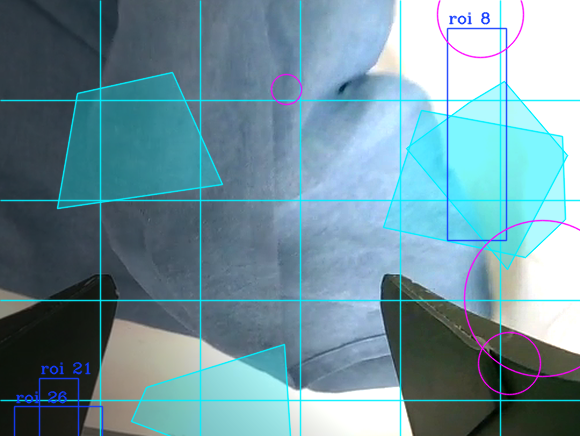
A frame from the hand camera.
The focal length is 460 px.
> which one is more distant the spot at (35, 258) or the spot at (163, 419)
spot at (163, 419)
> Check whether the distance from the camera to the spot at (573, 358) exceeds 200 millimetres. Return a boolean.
false
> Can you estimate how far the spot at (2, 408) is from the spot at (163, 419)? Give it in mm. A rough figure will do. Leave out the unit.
238
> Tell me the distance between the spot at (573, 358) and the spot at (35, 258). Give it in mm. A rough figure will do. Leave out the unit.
265
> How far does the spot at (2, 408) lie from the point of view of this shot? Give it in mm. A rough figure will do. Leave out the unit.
84
